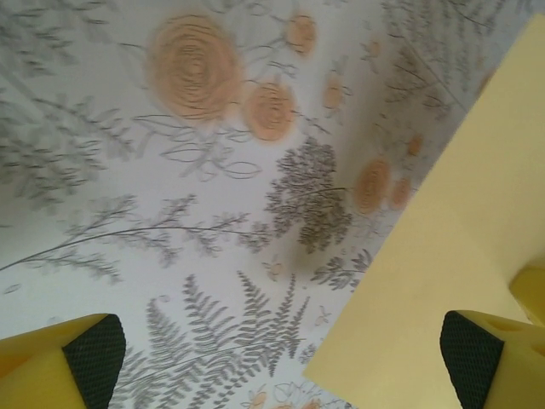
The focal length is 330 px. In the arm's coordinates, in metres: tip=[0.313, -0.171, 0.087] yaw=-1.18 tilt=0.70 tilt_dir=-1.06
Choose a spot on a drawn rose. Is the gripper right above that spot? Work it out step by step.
Drawn rose: at (196, 72)
Spot straight below the gripper: (172, 236)
Error right in the image ≈ 0.018 m
Error up in the image ≈ 0.068 m
Image right, in the arm's axes = (cos(yaw), sin(yaw)) = (cos(-1.18), sin(-1.18)) = (0.381, -0.925)
Image up, in the arm's axes = (-sin(yaw), cos(yaw)) = (0.925, 0.381)
Move = error right × image right + error up × image up = 0.018 × (0.381, -0.925) + 0.068 × (0.925, 0.381) = (0.070, 0.009) m
Target = tip + move = (0.313, -0.171) + (0.070, 0.009) = (0.383, -0.162) m
Length of the move = √(0.070² + 0.009²) = 0.071 m
Lined up (within 0.02 m)? 0.071 ≥ 0.02, so no
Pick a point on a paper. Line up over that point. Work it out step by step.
Paper: at (472, 226)
Spot straight below the gripper: (172, 236)
Error right in the image ≈ 0.111 m
Error up in the image ≈ -0.001 m
Image right, in the arm's axes = (cos(yaw), sin(yaw)) = (cos(-1.18), sin(-1.18)) = (0.381, -0.925)
Image up, in the arm's axes = (-sin(yaw), cos(yaw)) = (0.925, 0.381)
Move = error right × image right + error up × image up = 0.111 × (0.381, -0.925) + (-0.001) × (0.925, 0.381) = (0.041, -0.103) m
Target = tip + move = (0.313, -0.171) + (0.041, -0.103) = (0.354, -0.274) m
Length of the move = √(0.041² + (-0.103)²) = 0.111 m
Lined up to begin with (within 0.02 m)? 0.111 ≥ 0.02, so no
